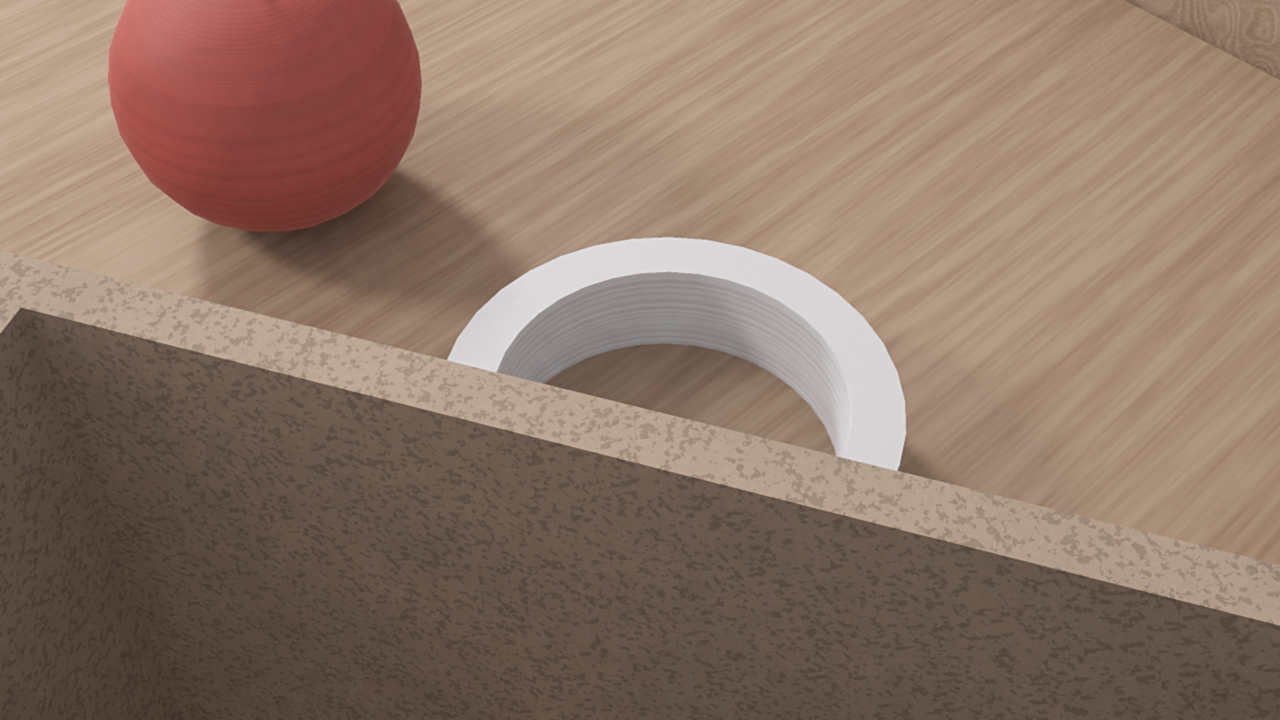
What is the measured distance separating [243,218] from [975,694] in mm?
225

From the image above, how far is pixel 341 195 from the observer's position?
376 millimetres

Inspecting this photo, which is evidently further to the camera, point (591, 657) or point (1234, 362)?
point (1234, 362)

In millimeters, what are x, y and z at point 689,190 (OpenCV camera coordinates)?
(13, -44, 414)

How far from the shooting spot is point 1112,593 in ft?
0.629

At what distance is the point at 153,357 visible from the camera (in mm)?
217

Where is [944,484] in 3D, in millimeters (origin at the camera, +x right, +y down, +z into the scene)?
(38, 16, 200)

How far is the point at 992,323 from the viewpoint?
15.13 inches

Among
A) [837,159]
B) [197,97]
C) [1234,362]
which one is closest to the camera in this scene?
[197,97]

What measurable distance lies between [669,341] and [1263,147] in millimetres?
177

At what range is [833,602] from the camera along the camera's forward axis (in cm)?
21.0

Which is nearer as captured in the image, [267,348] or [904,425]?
[267,348]

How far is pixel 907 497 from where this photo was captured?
198 millimetres

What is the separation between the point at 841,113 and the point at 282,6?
158 millimetres

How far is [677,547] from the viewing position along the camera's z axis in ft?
0.696

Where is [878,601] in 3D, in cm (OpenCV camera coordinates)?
(3.1, 3.1, 20.7)

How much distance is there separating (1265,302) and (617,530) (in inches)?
9.41

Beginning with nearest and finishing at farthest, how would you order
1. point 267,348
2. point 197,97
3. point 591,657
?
point 267,348, point 591,657, point 197,97

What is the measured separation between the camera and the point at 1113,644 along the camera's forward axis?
0.199 m

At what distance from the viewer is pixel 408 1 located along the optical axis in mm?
468

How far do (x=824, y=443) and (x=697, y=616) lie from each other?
14.1cm

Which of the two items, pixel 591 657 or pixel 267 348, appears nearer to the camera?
pixel 267 348

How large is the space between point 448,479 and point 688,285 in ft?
0.507
